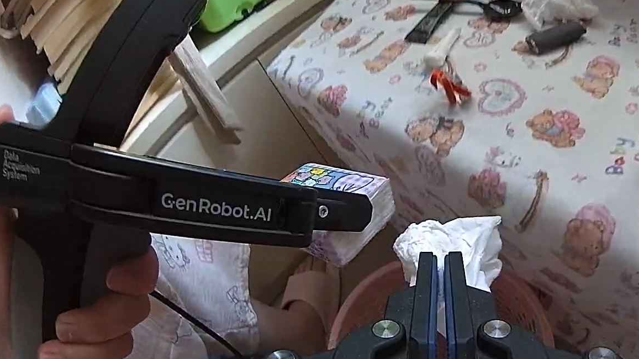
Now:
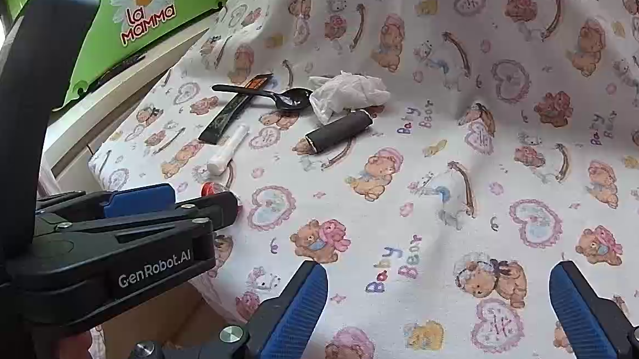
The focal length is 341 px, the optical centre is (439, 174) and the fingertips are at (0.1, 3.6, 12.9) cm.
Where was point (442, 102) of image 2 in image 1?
out of view
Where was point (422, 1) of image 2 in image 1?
out of view
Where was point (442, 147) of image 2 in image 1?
out of view
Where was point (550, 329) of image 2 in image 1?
out of view
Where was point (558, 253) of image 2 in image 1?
out of view
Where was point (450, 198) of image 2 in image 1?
out of view
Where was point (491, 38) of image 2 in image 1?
out of view
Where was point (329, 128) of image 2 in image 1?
[547, 33]
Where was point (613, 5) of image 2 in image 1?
out of view
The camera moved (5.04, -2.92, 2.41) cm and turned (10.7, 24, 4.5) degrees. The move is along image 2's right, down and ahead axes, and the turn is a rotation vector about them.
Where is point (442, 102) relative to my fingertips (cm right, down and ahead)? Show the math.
Match in image 1: out of view, so can't triangulate
Depth: about 26.9 cm
Right of the camera = (x - centre x) * depth / focal length = (442 - 439) * 26.9 / 341 = 0.2 cm
Down from the camera = (y - centre y) * depth / focal length = (102 - 174) * 26.9 / 341 = -5.7 cm
From the fingertips = (right, down, depth) - fingertips = (0.2, -5.7, 26.9) - (0.1, 3.6, 12.9) = (0.1, -9.3, 14.0) cm
If I closed now, would that point be between the fingertips? no
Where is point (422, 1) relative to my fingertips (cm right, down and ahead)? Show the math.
Match in image 1: out of view, so can't triangulate
Depth: about 24.2 cm
Right of the camera: about -1.3 cm
Down from the camera: about -13.6 cm
From the fingertips = (right, down, depth) - fingertips = (-1.3, -13.6, 24.2) - (0.1, 3.6, 12.9) = (-1.4, -17.2, 11.3) cm
If I closed now, would that point be between the fingertips? no
